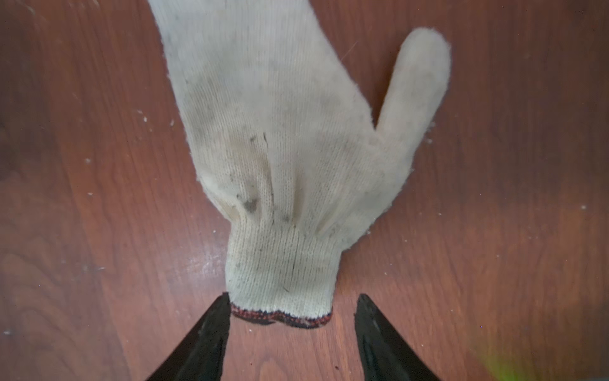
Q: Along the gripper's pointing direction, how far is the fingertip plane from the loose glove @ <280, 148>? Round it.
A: approx. 0.04 metres
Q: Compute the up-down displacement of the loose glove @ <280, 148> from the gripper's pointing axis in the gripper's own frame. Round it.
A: up 0.06 metres
